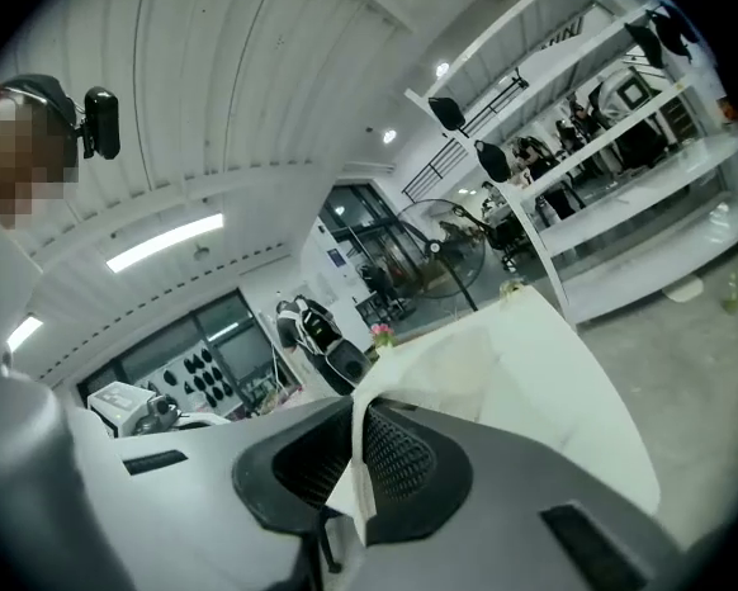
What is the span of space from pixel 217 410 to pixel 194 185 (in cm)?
306.5

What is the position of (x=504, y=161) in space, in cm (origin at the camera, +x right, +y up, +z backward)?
(72.2, 71.4, -79.3)

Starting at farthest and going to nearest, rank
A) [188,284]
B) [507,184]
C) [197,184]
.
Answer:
[188,284], [197,184], [507,184]

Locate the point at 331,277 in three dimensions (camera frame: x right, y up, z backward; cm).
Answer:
(-78.1, 38.8, -394.9)

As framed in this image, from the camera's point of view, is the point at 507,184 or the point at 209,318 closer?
the point at 507,184

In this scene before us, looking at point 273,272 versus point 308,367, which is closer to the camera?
point 308,367

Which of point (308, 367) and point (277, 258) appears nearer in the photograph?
point (308, 367)

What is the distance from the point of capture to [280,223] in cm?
291.4

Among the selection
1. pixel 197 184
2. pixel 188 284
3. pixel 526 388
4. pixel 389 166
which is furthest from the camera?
pixel 389 166

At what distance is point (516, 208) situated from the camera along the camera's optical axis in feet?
2.957

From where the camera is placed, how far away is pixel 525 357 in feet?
1.050

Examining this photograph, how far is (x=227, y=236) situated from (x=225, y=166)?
1.156 meters

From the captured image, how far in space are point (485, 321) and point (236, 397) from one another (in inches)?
136.26

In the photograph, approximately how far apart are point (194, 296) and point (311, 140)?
9.277 ft

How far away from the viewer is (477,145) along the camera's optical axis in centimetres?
85.6

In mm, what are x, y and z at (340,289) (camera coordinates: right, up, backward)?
(-588, 119, -3918)

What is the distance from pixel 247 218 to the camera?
2.283 metres

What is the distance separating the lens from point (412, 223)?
4.781ft

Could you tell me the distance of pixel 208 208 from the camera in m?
1.634

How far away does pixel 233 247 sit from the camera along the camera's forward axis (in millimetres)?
2588

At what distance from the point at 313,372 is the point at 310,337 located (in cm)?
136.9

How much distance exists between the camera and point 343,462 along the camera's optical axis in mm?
88

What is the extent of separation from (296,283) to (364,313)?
150.5 centimetres
